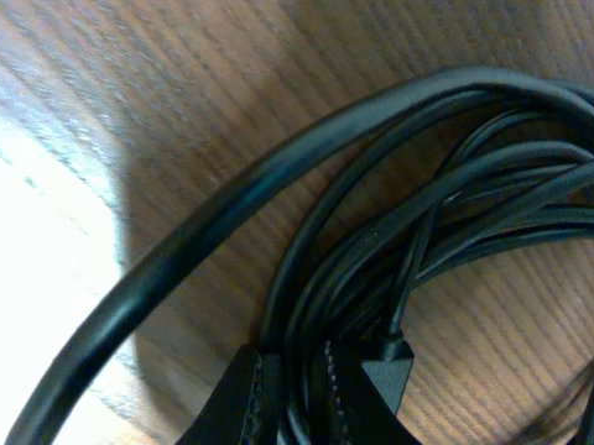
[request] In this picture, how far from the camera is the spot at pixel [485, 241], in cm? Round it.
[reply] Depth: 10 cm.
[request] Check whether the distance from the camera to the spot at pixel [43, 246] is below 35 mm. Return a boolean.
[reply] false
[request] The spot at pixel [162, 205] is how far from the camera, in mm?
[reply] 80 mm or so.
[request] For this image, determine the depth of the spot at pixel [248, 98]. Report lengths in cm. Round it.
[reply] Roughly 8 cm from the viewpoint.
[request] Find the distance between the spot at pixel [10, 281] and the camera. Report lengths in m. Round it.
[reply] 0.08 m or so.
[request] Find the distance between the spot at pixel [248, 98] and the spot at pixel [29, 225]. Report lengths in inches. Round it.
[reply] Close to 2 in.
